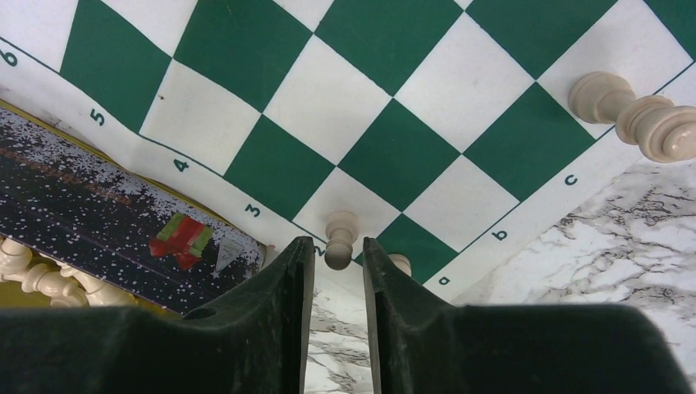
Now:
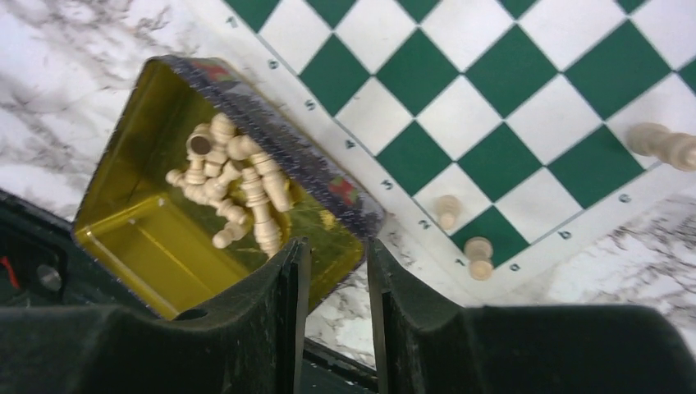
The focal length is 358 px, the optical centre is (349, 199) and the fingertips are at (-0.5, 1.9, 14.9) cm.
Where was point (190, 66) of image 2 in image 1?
out of view
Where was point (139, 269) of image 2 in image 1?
out of view
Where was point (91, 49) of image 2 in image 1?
out of view
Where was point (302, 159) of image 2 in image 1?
[105, 210]
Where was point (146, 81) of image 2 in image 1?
out of view
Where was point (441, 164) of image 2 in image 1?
[318, 172]
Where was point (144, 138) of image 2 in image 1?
out of view
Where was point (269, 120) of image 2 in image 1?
[27, 157]
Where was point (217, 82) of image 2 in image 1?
out of view
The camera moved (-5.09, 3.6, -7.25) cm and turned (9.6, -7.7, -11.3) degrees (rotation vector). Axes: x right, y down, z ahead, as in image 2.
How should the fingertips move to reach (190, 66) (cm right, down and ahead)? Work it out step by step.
Match in image 1: out of view, so can't triangulate
Depth ≈ 20.3 cm
Right of the camera ≈ -9.2 cm
Down from the camera ≈ -7.6 cm
From the fingertips = (right, down, depth) − fingertips = (-9.2, -7.6, 20.3) − (-0.5, 1.9, 14.9) = (-8.7, -9.5, 5.4) cm
Between the fingers? no
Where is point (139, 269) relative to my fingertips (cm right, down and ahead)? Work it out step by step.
Match in image 1: out of view, so can't triangulate
Depth ≈ 28.3 cm
Right of the camera ≈ -16.8 cm
Down from the camera ≈ 5.6 cm
From the fingertips = (right, down, depth) − fingertips = (-16.8, 5.6, 28.3) − (-0.5, 1.9, 14.9) = (-16.3, 3.7, 13.4) cm
Between the fingers? no
